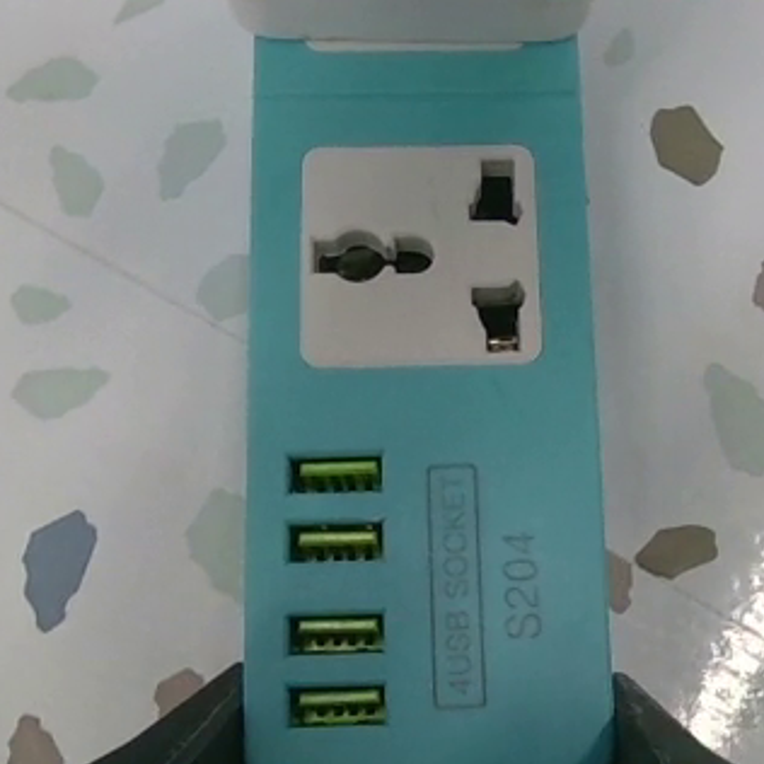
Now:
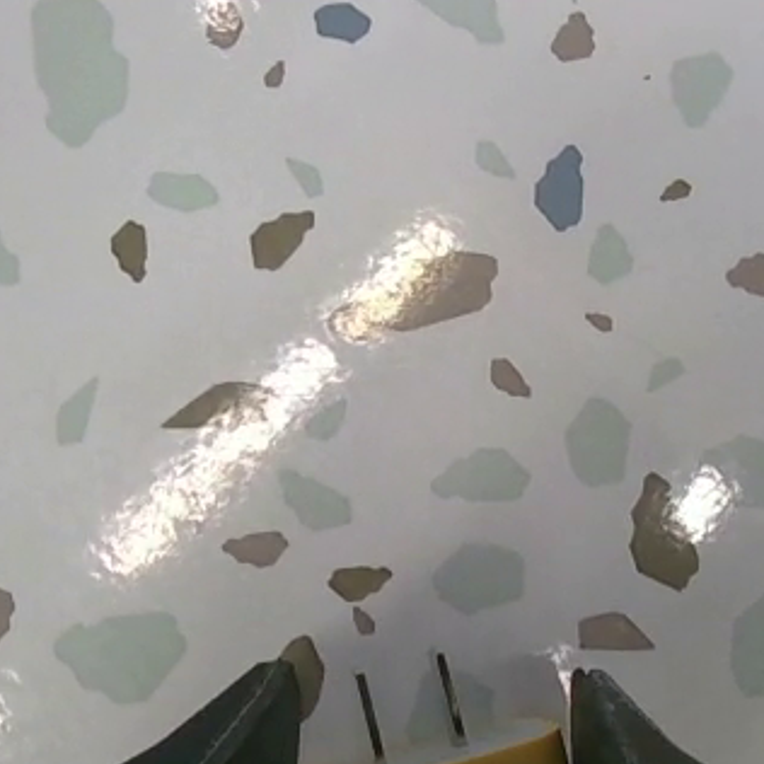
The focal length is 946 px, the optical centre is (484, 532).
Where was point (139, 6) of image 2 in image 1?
out of view
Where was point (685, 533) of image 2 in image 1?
out of view
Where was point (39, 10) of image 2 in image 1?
out of view
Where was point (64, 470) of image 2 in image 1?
out of view
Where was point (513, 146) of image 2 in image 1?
out of view
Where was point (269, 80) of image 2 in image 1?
out of view
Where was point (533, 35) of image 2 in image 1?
out of view
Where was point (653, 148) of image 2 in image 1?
out of view
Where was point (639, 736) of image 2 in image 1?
on the gripper
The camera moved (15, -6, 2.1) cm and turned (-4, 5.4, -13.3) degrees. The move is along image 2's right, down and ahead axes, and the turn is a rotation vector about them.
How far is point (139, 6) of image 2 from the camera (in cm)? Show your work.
Same point in image 1: out of view, so can't triangulate
Estimated depth ~ 16.3 cm
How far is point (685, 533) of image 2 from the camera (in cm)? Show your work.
Same point in image 1: out of view, so can't triangulate
Estimated depth ~ 17.0 cm
